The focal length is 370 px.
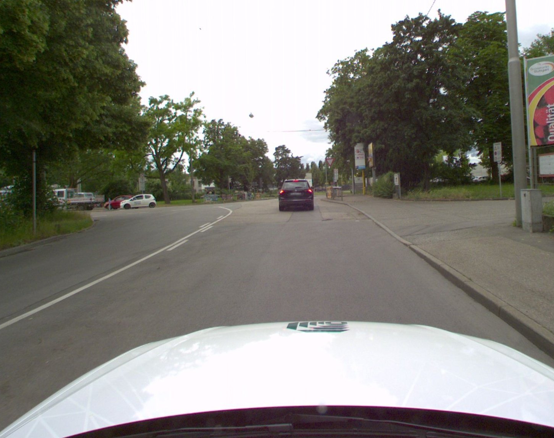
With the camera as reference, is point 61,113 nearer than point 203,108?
Yes

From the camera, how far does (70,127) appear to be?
16.5 m

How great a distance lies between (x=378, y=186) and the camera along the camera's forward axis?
2472 cm

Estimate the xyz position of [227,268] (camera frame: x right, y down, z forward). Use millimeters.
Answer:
(-862, 866, 6923)

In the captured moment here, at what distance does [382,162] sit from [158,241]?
1021 inches

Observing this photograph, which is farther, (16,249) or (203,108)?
(203,108)

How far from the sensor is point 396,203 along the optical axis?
764 inches

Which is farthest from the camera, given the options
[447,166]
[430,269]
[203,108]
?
[203,108]

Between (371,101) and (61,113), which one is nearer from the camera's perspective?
(61,113)

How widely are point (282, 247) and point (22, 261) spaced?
6.36 m

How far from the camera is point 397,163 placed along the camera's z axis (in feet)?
83.9

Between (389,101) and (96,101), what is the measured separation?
52.4ft

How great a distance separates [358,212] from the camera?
54.4 ft

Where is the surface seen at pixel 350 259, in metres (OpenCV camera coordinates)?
(1.45, 0.75, 7.08)

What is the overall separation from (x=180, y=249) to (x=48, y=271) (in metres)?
2.61

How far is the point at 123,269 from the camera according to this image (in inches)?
300

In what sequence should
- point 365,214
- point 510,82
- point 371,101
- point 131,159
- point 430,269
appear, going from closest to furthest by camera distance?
point 430,269 → point 510,82 → point 365,214 → point 371,101 → point 131,159

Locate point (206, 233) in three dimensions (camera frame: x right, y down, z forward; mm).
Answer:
(-2152, 407, 12016)

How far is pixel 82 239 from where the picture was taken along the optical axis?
13206 mm

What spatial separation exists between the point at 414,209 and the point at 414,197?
588cm

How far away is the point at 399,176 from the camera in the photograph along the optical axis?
21923 millimetres

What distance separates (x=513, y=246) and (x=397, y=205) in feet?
39.1

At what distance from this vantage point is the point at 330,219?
46.1 feet
